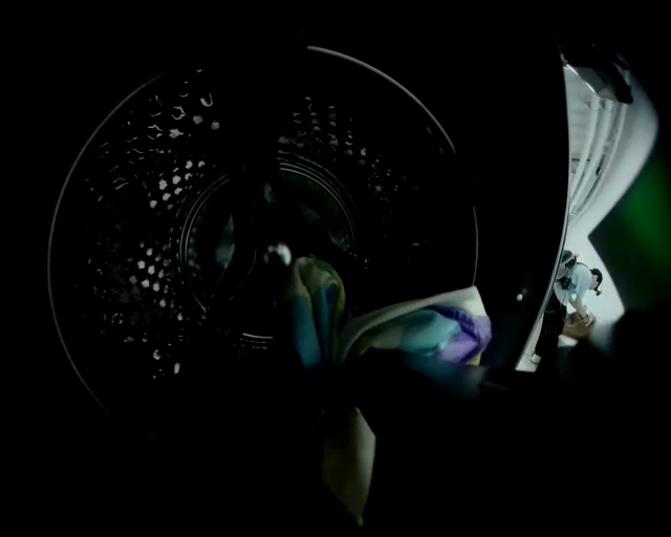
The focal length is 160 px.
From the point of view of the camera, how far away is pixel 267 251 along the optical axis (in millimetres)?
408

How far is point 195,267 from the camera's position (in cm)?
31.9

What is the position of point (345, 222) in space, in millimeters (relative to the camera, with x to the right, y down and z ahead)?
(42, -134, 466)

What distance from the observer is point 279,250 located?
1.390ft

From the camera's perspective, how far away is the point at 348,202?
1.429 feet

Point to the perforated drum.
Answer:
[157, 209]

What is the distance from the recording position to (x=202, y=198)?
11.48 inches

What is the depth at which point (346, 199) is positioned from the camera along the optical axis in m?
0.431

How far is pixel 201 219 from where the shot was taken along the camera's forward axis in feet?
1.001

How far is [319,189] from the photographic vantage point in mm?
413

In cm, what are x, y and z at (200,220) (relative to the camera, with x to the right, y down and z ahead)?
(-31.0, -11.0, 30.5)
